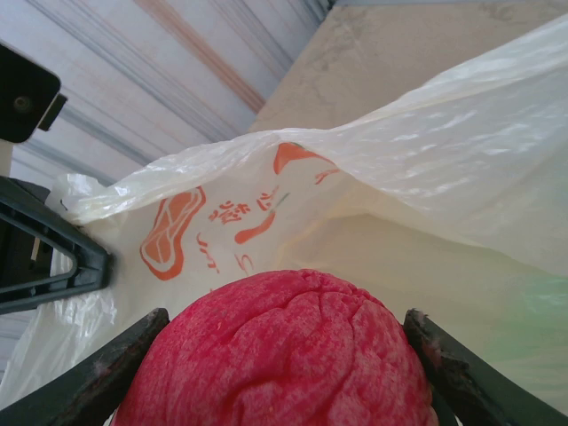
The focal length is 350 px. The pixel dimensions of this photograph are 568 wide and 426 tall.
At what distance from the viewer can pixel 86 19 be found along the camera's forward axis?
526mm

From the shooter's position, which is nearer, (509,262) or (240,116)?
(509,262)

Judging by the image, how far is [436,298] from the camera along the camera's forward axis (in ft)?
1.12

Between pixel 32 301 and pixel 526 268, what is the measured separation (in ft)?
1.18

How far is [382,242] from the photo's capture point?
0.40m

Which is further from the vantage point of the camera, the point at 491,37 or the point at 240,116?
the point at 240,116

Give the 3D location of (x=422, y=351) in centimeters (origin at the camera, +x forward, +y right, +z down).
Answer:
(8.3, 3.4, 3.4)

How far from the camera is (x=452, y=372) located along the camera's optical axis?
0.240ft

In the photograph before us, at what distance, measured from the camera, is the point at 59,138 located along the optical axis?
0.57 m

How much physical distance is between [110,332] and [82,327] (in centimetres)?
1.2

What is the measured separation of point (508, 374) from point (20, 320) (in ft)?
2.54

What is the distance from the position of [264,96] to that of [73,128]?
370 mm

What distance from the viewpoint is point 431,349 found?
7.9 cm

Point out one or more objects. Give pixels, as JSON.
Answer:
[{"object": "red fruit", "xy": [265, 319]}]

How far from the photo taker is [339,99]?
1.795 ft

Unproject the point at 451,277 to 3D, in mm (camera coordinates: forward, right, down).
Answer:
(340, 166, 65)

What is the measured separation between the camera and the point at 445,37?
1.553 feet

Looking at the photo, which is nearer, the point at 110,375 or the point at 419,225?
the point at 110,375
